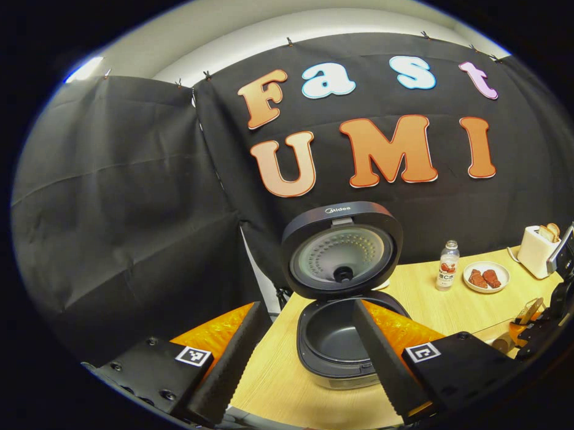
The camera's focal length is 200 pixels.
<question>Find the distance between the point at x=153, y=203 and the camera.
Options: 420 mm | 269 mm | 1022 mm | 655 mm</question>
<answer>655 mm</answer>
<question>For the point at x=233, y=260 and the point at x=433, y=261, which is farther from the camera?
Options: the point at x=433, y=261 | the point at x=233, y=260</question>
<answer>the point at x=233, y=260</answer>
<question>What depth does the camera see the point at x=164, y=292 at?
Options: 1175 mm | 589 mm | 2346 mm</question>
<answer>589 mm</answer>
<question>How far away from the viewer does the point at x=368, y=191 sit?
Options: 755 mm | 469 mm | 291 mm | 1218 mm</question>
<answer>755 mm</answer>
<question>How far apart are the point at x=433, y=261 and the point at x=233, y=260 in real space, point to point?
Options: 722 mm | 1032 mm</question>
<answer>1032 mm</answer>
